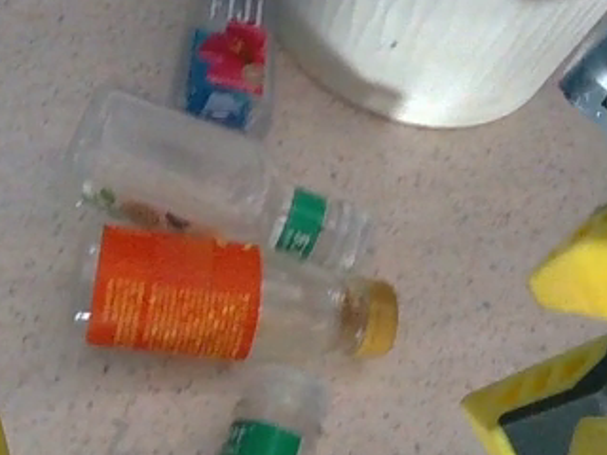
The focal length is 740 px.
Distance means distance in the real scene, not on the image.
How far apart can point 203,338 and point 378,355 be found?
9.4cm

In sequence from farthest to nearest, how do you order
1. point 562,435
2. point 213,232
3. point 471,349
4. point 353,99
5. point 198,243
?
point 353,99 > point 471,349 > point 213,232 > point 198,243 > point 562,435

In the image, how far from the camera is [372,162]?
0.47 m

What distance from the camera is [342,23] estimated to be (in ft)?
1.43

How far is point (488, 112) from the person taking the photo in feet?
1.61

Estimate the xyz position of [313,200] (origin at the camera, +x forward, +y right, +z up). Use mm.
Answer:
(392, 5, 15)

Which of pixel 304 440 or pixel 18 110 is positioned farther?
pixel 18 110

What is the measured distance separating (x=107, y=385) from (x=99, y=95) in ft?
0.47

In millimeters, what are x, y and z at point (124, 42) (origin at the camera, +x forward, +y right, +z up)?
(471, -117, 121)

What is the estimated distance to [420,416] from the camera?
39.2 centimetres

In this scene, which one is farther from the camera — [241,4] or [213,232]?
[241,4]

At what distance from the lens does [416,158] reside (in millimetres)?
477

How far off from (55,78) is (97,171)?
122 mm

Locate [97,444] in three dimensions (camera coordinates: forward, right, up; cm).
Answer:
(34.9, -9.7, -10.2)

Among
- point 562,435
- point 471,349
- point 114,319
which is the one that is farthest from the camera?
point 471,349

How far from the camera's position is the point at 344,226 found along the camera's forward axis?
0.39 m

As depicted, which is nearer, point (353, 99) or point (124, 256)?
point (124, 256)

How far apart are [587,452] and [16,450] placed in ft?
1.01

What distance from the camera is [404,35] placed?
417mm

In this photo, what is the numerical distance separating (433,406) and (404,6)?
8.47 inches

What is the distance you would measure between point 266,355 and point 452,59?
19.9 centimetres

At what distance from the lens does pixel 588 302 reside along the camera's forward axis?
27.6 cm

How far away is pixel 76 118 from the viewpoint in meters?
0.43
